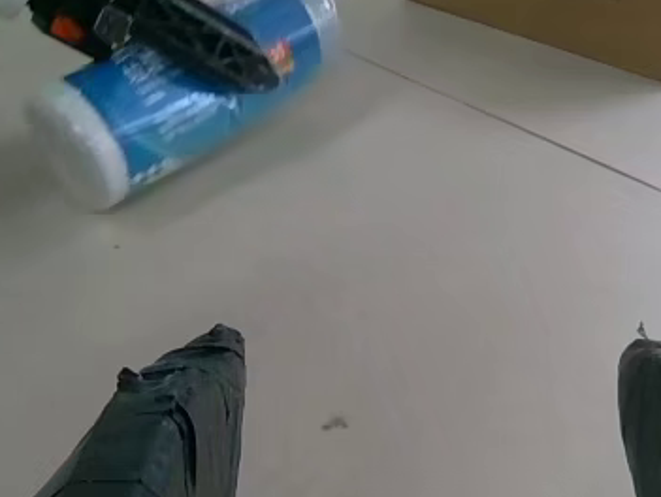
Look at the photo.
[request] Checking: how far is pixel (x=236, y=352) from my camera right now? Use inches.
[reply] 3.8 in
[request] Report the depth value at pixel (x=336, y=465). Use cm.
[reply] 22.7 cm
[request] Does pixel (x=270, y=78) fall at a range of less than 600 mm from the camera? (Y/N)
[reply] Y
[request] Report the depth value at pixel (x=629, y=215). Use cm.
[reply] 34.0 cm
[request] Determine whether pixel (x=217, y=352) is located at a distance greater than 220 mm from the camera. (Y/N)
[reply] N
